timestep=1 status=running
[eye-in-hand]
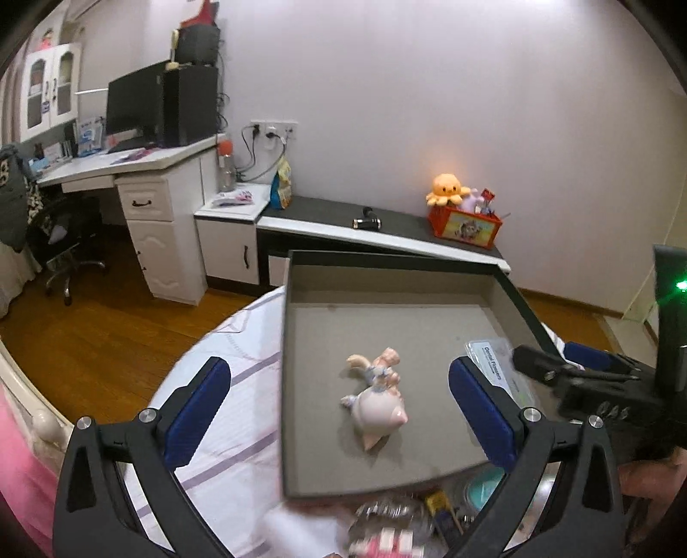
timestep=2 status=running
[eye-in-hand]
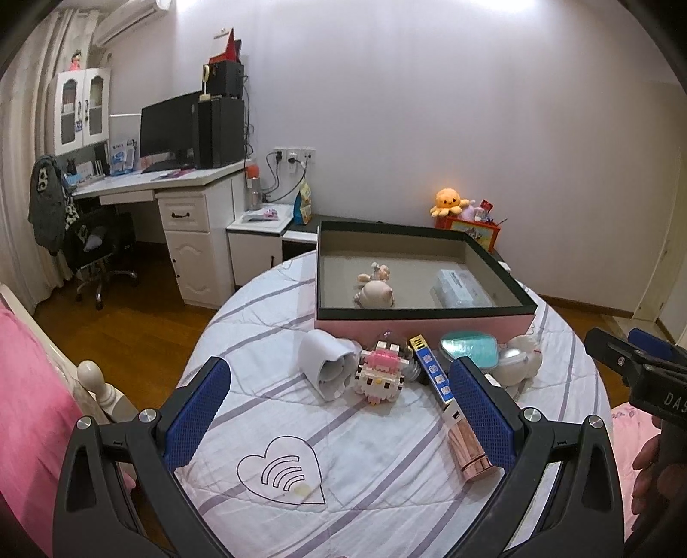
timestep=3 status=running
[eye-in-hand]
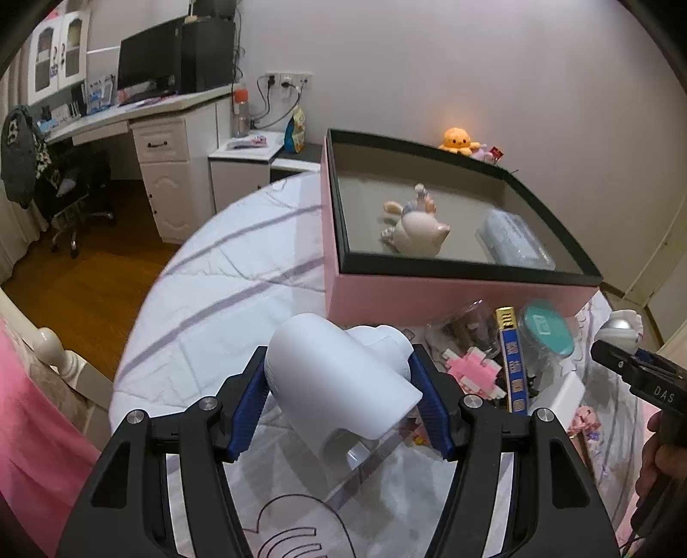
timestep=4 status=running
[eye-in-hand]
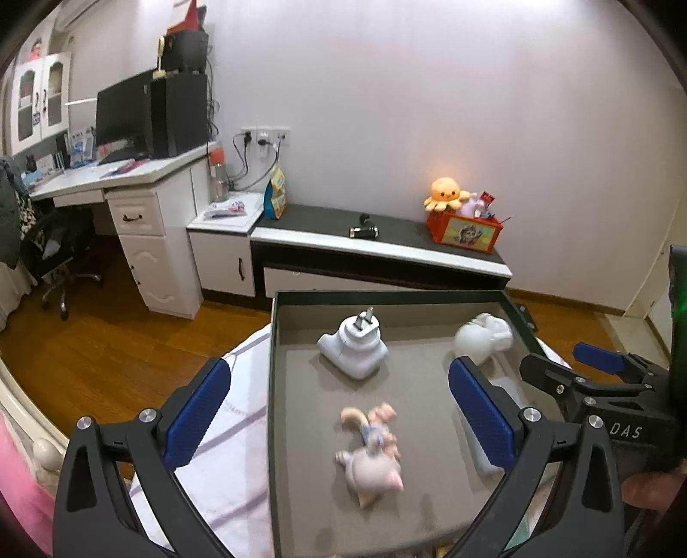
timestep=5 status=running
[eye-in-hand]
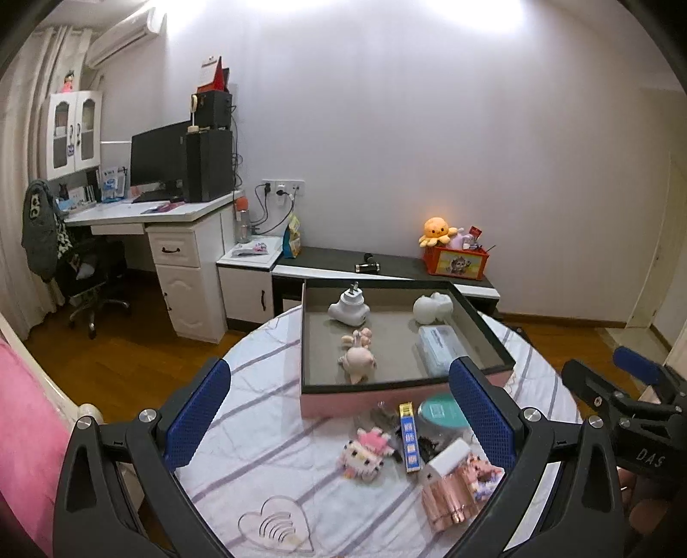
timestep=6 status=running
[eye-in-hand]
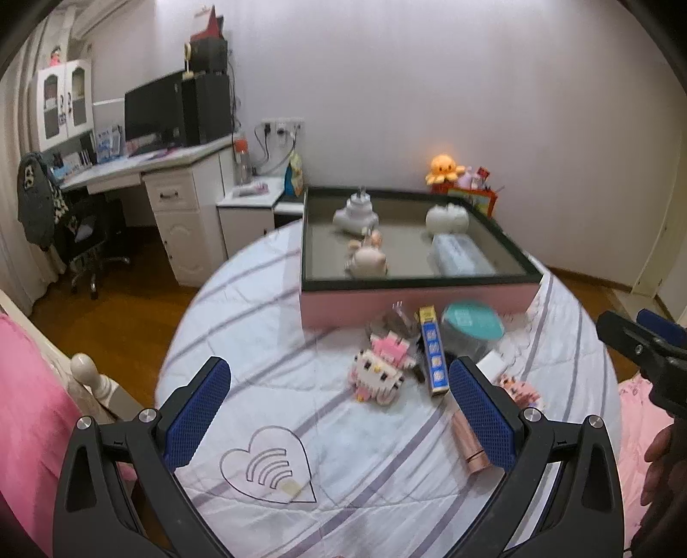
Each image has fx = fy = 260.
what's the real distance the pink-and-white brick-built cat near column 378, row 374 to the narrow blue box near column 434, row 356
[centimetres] 5.3 centimetres
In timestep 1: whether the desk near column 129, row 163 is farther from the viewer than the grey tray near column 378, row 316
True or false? true
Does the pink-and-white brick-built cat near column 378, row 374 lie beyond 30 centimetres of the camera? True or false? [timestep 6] false
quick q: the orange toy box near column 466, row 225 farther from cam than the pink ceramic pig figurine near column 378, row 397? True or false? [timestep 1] true
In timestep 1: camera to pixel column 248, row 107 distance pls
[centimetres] 105.0 centimetres
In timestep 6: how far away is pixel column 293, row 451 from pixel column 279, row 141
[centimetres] 147.7 centimetres
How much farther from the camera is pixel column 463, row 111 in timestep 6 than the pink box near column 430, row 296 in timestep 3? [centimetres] 93.1 centimetres
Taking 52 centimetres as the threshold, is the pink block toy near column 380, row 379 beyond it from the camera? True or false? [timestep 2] false
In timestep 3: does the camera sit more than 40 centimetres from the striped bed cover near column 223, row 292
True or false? false
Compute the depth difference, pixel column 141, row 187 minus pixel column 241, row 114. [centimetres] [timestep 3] 47.0 centimetres
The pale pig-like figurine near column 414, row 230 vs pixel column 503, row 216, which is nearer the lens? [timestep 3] the pale pig-like figurine near column 414, row 230
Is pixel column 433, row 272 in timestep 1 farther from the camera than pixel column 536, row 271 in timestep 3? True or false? true
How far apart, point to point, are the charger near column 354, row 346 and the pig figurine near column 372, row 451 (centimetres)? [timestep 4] 9.8 centimetres
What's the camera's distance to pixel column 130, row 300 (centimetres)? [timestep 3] 91.9 centimetres
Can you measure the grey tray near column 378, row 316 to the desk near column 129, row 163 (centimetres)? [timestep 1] 107.1 centimetres
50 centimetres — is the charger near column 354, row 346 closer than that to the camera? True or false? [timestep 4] true
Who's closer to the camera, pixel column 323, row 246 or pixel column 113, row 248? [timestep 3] pixel column 323, row 246
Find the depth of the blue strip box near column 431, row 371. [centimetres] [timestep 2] 23.1 centimetres
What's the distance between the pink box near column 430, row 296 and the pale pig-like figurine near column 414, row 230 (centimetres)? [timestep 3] 6.1 centimetres
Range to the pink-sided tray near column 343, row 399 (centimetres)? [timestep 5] 26.6 centimetres
